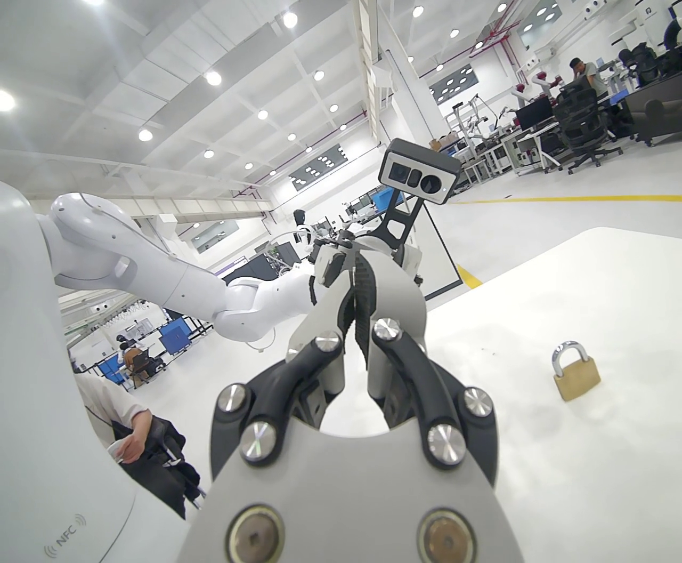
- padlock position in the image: (576, 372)
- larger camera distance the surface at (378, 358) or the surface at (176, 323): the surface at (176, 323)
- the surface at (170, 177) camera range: 5.30 m
